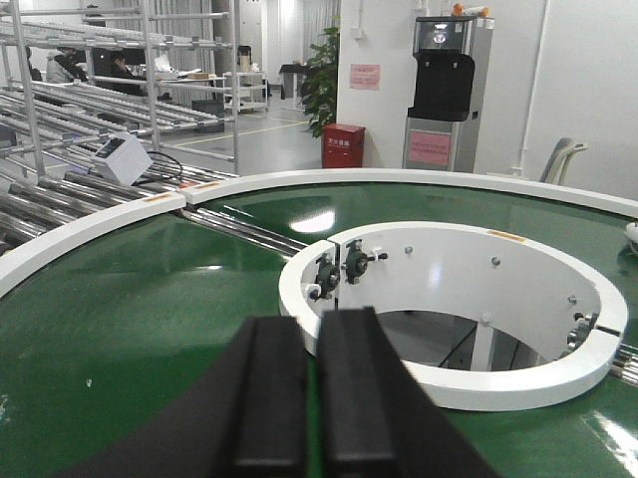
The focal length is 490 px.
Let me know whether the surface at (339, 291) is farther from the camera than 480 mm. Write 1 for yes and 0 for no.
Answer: 1
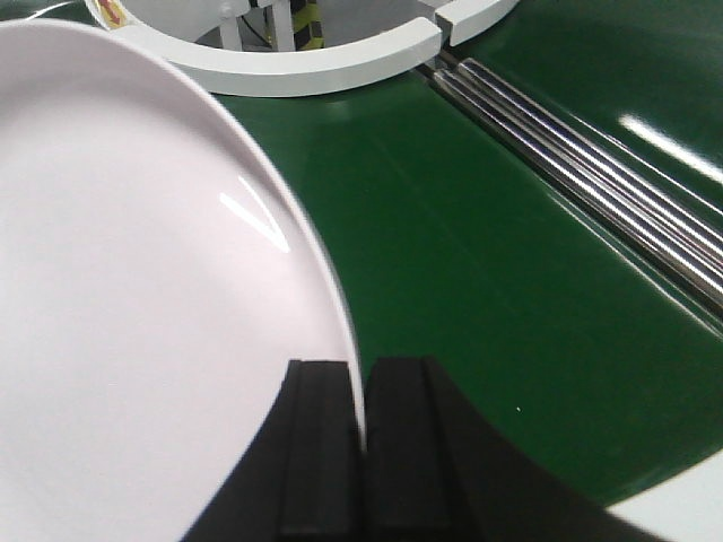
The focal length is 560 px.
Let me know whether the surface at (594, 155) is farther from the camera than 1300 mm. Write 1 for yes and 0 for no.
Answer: 0
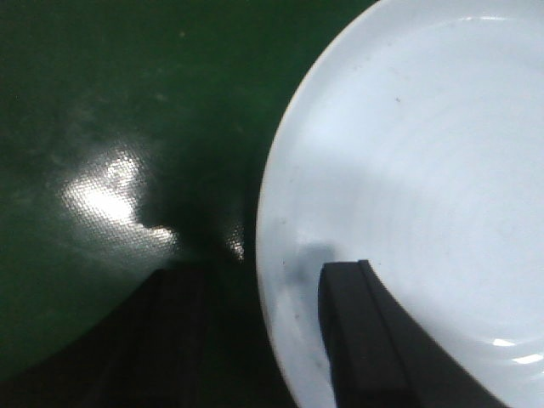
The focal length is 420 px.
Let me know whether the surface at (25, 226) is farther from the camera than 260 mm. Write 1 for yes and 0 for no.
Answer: 0
